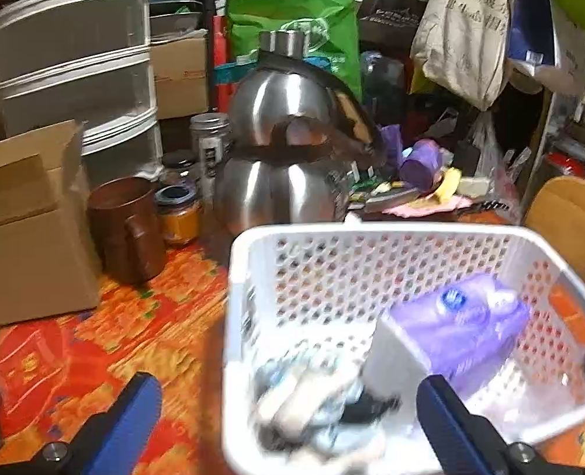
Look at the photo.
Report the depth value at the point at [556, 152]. About 1700 millimetres.
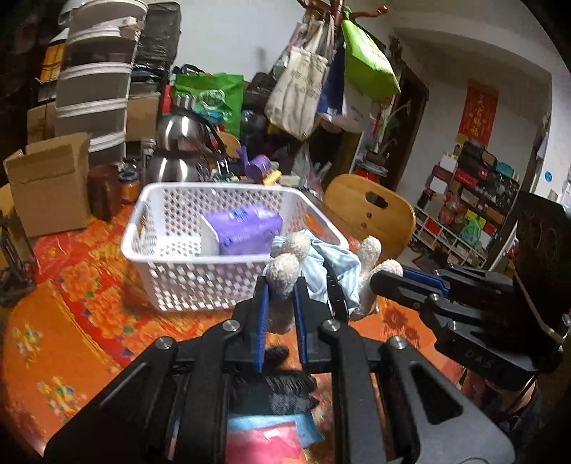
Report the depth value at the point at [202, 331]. About 276 millimetres.
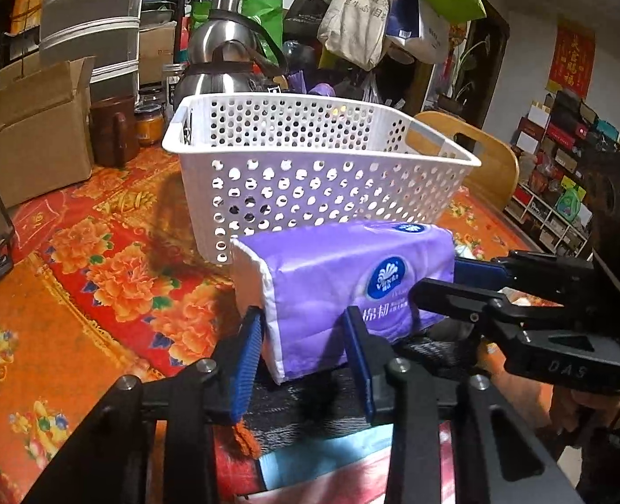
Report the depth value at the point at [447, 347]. About 169 millimetres.
